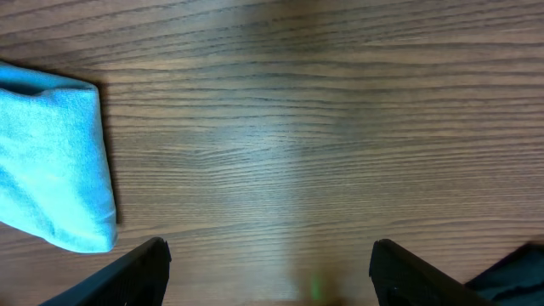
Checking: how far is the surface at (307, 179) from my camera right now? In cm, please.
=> About 23.1 cm
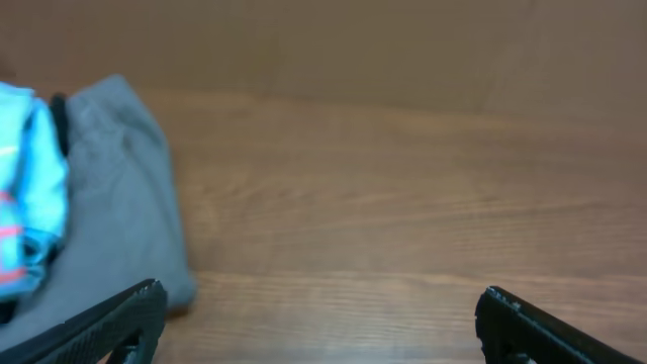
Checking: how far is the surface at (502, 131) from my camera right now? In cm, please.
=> About 58.0 cm
